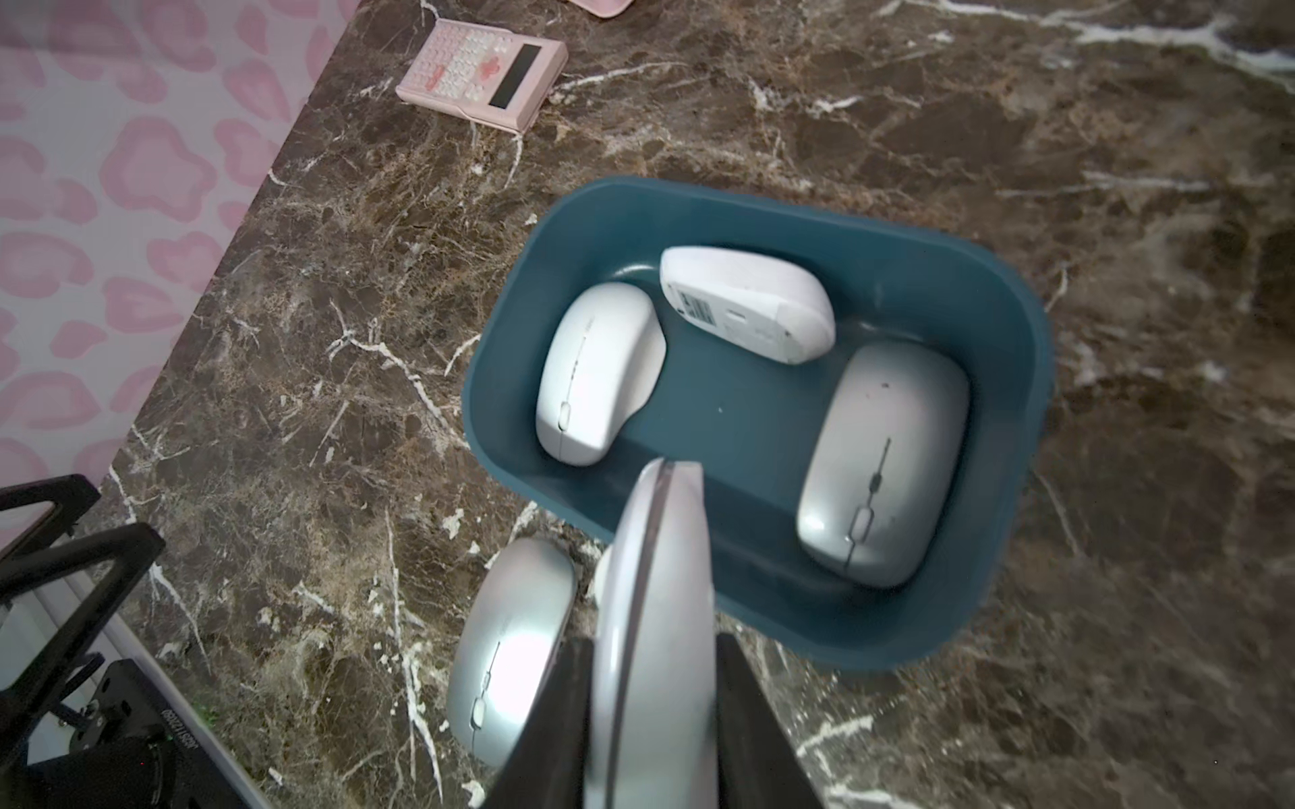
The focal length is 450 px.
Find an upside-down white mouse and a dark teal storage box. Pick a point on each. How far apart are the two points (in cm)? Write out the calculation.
Upside-down white mouse: at (749, 308), depth ≈ 21.9 cm
Dark teal storage box: at (1003, 350), depth ≈ 18.6 cm
Gap in the image plane ≈ 9.9 cm
Depth gap = 21.9 - 18.6 = 3.3 cm
Straight-line distance = sqrt(gap in the image plane^2 + depth gap^2) = sqrt(9.9^2 + 3.3^2) = 10.4 cm
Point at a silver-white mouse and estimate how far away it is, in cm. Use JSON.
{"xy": [659, 545], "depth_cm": 7.5}
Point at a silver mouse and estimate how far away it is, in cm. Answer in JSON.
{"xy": [883, 461], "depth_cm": 20.5}
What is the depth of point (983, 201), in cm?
24.6
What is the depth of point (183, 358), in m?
0.459
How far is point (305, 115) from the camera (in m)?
0.498
